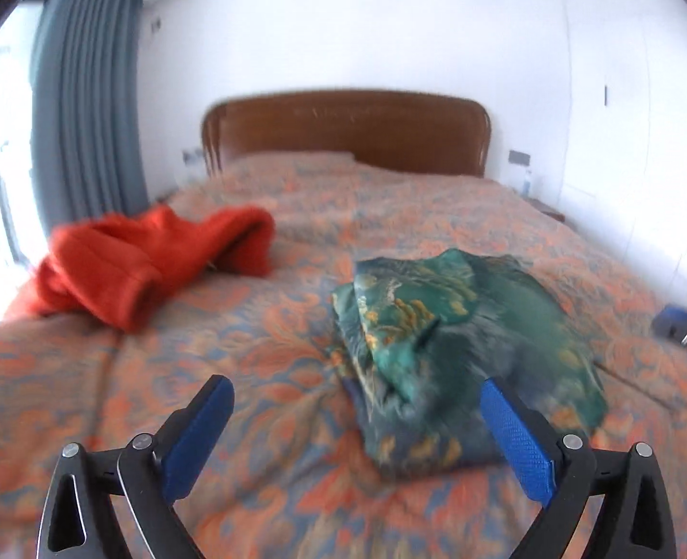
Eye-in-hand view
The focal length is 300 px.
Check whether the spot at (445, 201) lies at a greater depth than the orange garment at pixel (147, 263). yes
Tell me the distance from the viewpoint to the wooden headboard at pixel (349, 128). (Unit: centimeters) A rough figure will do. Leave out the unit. 145
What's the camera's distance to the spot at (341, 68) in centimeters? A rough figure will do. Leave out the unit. 136
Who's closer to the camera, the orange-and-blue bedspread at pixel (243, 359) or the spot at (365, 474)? spot at (365, 474)
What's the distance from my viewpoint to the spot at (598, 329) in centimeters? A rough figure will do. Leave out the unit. 36
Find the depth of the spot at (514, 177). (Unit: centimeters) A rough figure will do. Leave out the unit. 170
